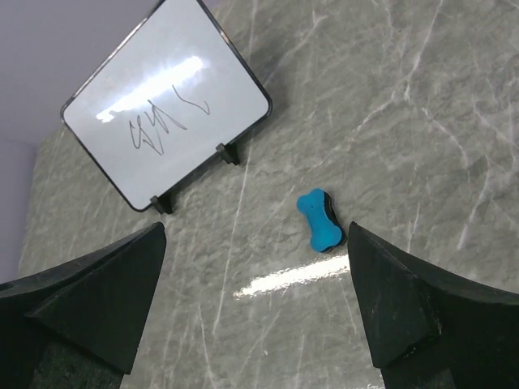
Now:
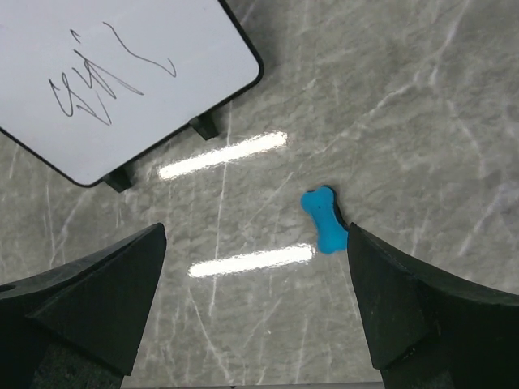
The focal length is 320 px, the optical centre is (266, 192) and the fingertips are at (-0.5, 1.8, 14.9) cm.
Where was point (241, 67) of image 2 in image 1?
[255, 105]
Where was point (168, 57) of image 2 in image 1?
[204, 100]
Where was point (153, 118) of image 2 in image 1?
[192, 148]
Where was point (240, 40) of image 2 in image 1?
[253, 84]
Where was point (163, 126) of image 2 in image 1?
[198, 155]
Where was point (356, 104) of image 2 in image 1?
[346, 123]
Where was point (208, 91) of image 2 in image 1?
[231, 125]
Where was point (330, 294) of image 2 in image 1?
[327, 304]
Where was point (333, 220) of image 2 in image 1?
[323, 216]
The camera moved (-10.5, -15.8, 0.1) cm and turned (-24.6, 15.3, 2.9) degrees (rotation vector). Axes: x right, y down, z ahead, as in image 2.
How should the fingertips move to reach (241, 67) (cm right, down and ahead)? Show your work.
In image 1: (255, 105)
Lens distortion: small
Without the rotation = (255, 105) rotated by (24.6, -15.3, -2.9) degrees = (140, -83)
Shift in y = -83 - 67 = -150 px
Pixels from centre = -83 - 192 = -275 px
Depth = (focal length * move down - pixels from centre * move ahead) / shift = (320 * (-15.8) - (-275) * 0.1) / (-150) = (-5056 - (-27.5)) / (-150) = -5028.5 / (-150) = 33.5 cm
Right of the camera = (x - centre x) * depth / focal length = (241 - 266) * 33.5 / 320 = -2.6 cm
Down from the camera = (y - centre y) * depth / focal length = (67 - 192) * 33.5 / 320 = -13.1 cm
From the fingertips = (right, down, depth) - fingertips = (-2.6, -13.1, 33.5) - (-0.5, 1.8, 14.9) = (-2.1, -14.9, 18.6) cm
If I closed now, would that point be between the fingertips? no
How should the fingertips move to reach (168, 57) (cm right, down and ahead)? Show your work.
In image 1: (204, 100)
Lens distortion: small
Without the rotation = (204, 100) rotated by (24.6, -15.3, -2.9) degrees = (62, -100)
Shift in y = -100 - 57 = -157 px
Pixels from centre = -100 - 192 = -292 px
Depth = (focal length * move down - pixels from centre * move ahead) / shift = (320 * (-15.8) - (-292) * 0.1) / (-157) = (-5056 - (-29.2)) / (-157) = -5026.8 / (-157) = 32.0 cm
Right of the camera ~ -9.9 cm
Down from the camera ~ -13.7 cm
From the fingertips = (right, down, depth) - fingertips = (-9.9, -13.7, 32.0) - (-0.5, 1.8, 14.9) = (-9.4, -15.5, 17.1) cm
If I closed now, would that point be between the fingertips? no
